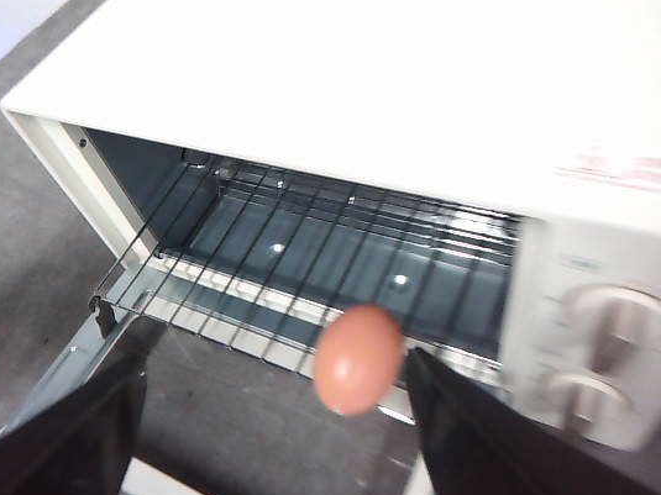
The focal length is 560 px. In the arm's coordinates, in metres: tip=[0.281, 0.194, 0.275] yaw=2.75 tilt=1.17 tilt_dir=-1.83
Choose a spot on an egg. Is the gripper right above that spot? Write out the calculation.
Egg: at (358, 361)
Going straight down, the gripper lands at: (327, 455)
Offset right in the image ≈ 0.000 m
Offset up in the image ≈ 0.093 m
Image right, in the arm's axes = (cos(yaw), sin(yaw)) = (cos(2.75), sin(2.75)) = (-0.924, 0.382)
Image up, in the arm's axes = (-sin(yaw), cos(yaw)) = (-0.382, -0.924)
Move = offset right * image right + offset up * image up = 0.000 * (-0.924, 0.382) + 0.093 * (-0.382, -0.924) = (-0.036, -0.086) m
New position = tip + move = (0.281, 0.194) + (-0.036, -0.086) = (0.245, 0.108) m
Distance to move = sqrt((-0.036)^2 + (-0.086)^2) = 0.093 m
Lined up (within 0.02 m)? 0.093 >= 0.02, so no
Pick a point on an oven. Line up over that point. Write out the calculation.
Oven: at (389, 77)
Going straight down, the gripper lands at: (327, 455)
Offset right in the image ≈ 0.042 m
Offset up in the image ≈ 0.163 m
Image right, in the arm's axes = (cos(yaw), sin(yaw)) = (cos(2.75), sin(2.75)) = (-0.924, 0.382)
Image up, in the arm's axes = (-sin(yaw), cos(yaw)) = (-0.382, -0.924)
Move = offset right * image right + offset up * image up = 0.042 * (-0.924, 0.382) + 0.163 * (-0.382, -0.924) = (-0.101, -0.135) m
New position = tip + move = (0.281, 0.194) + (-0.101, -0.135) = (0.180, 0.059) m
Distance to move = sqrt((-0.101)^2 + (-0.135)^2) = 0.169 m
Already lined up (within 0.02 m)? 0.169 >= 0.02, so no
